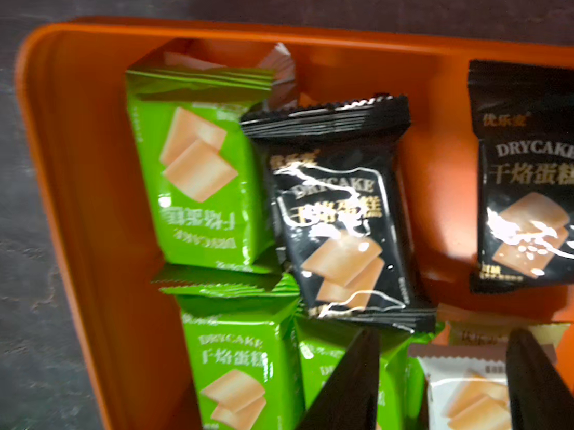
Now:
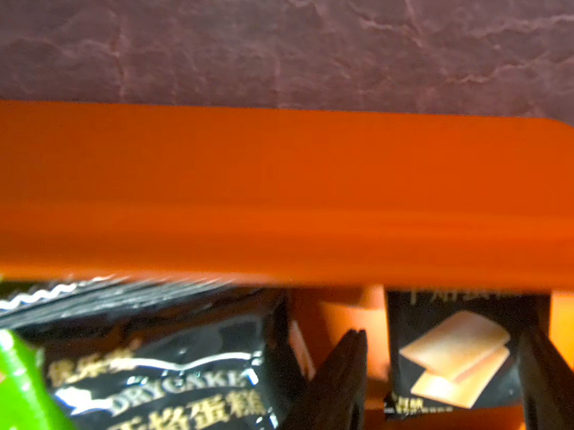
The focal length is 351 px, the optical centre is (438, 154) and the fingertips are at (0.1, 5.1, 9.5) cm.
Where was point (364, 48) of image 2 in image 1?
out of view
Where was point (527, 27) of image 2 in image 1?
out of view
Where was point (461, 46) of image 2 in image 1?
out of view
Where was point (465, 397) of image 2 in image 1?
[533, 268]
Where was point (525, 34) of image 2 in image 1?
out of view
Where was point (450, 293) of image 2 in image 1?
[525, 177]
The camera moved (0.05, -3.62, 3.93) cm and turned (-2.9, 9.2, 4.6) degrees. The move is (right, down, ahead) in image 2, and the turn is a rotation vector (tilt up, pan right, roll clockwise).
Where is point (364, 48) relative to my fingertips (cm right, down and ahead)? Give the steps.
In image 1: out of view, so can't triangulate
Depth by eye ≈ 8.6 cm
Right of the camera ≈ -1.8 cm
Down from the camera ≈ -2.4 cm
From the fingertips = (right, down, depth) − fingertips = (-1.8, -2.4, 8.6) − (0.1, 5.1, 9.5) = (-1.9, -7.5, -0.9) cm
Is that point where the fingertips would close? no
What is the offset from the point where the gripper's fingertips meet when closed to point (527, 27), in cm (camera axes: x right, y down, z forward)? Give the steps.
In image 1: out of view, so can't triangulate
Depth by eye ≈ 8.6 cm
Right of the camera ≈ 2.2 cm
Down from the camera ≈ -2.9 cm
From the fingertips = (right, down, depth) − fingertips = (2.2, -2.9, 8.6) − (0.1, 5.1, 9.5) = (2.1, -8.0, -0.9) cm
Is that point where the fingertips would close? no
